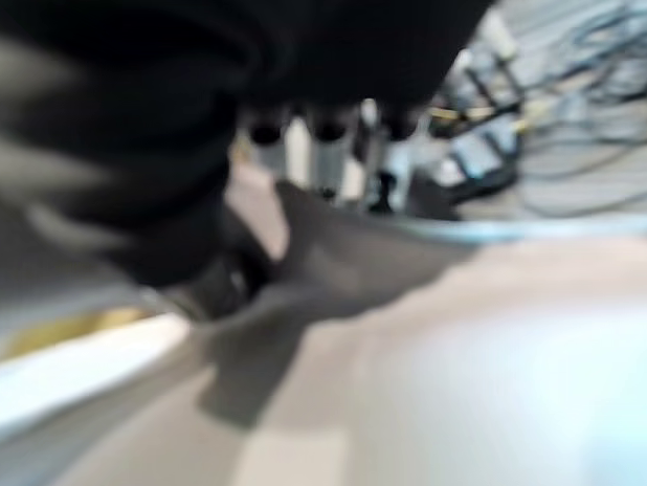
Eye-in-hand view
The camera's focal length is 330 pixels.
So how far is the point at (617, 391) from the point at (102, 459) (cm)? about 11.6 cm
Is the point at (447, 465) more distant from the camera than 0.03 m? yes
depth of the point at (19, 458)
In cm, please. about 7.2 cm
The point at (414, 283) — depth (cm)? about 10.6 cm
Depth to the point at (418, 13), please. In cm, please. about 6.6 cm
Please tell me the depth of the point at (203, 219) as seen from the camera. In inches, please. about 2.8 in
